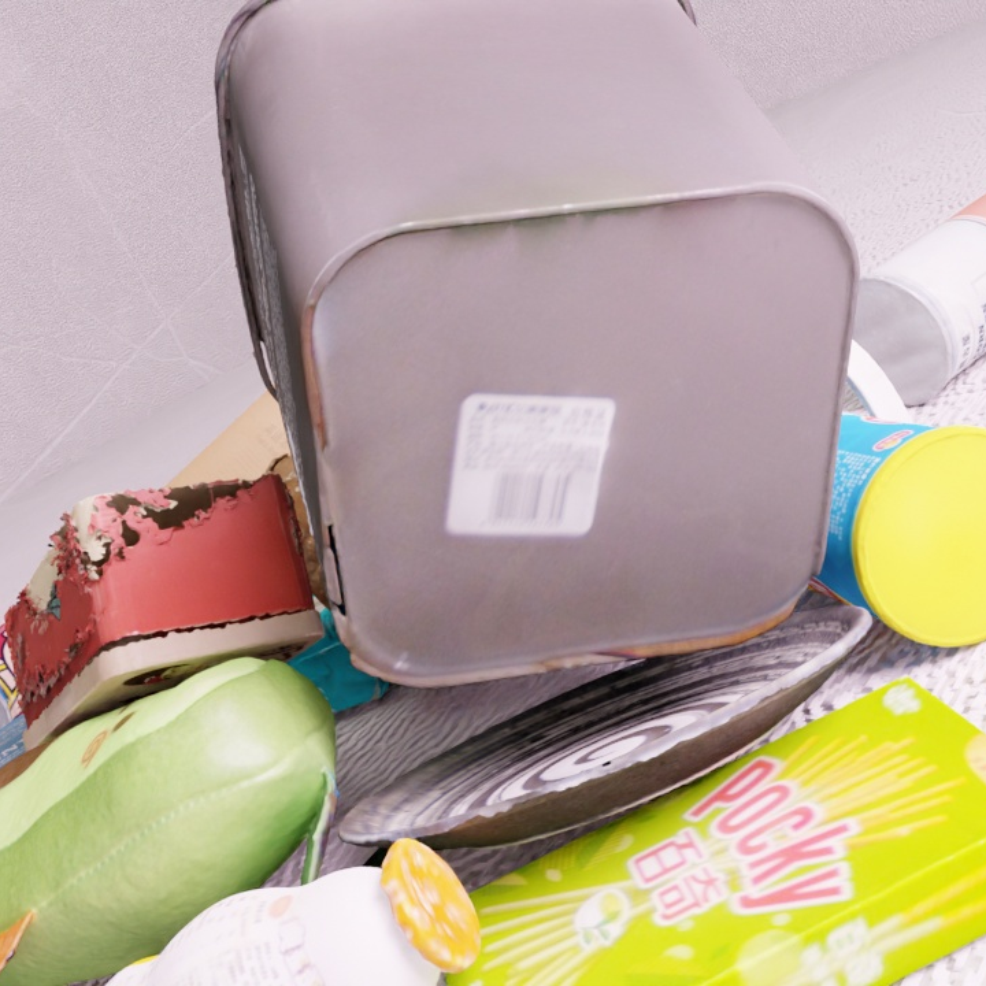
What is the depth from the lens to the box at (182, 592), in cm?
50.7
